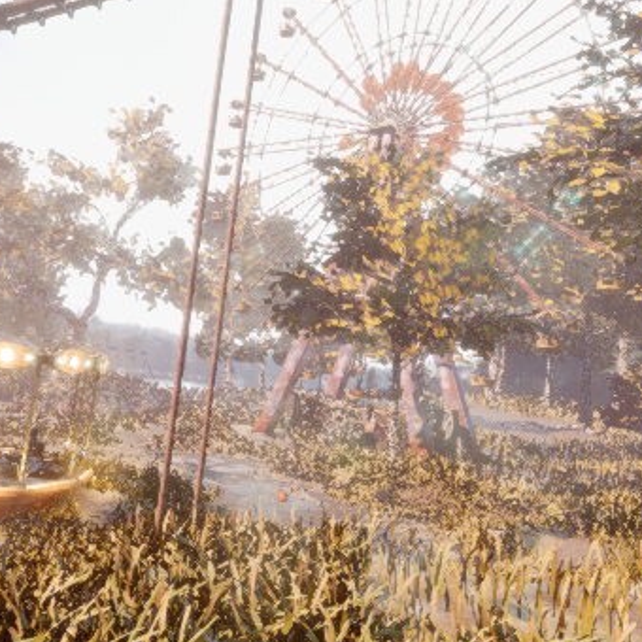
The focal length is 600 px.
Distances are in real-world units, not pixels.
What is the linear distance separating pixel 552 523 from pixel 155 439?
90.4ft

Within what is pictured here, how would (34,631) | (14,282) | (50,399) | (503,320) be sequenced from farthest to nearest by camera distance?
(14,282) > (50,399) > (503,320) > (34,631)

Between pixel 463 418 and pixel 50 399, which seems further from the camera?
pixel 50 399

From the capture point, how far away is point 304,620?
28.5ft

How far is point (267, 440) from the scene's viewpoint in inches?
1842

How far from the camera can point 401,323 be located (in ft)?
101

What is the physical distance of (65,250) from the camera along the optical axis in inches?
2503

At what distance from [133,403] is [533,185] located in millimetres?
53207

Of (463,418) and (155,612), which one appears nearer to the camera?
(155,612)

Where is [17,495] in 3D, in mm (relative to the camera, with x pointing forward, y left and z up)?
(15808, 8189, -4675)

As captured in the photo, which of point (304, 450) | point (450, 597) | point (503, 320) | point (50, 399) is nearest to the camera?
point (450, 597)

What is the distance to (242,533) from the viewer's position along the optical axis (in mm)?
12583

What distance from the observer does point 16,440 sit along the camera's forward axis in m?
30.5

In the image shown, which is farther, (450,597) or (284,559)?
(450,597)

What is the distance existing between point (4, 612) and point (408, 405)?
126 feet

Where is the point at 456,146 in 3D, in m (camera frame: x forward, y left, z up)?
(51.20, -11.08, 14.73)

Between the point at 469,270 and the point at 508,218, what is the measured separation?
4706 mm

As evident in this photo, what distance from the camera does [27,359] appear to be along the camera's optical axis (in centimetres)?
1577

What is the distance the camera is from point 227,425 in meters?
50.4

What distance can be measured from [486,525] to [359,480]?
9662 millimetres

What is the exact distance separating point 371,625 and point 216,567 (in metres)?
3.25

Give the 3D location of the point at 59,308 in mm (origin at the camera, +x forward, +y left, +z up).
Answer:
(64270, 28957, 1392)

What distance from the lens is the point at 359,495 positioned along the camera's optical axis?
31754mm
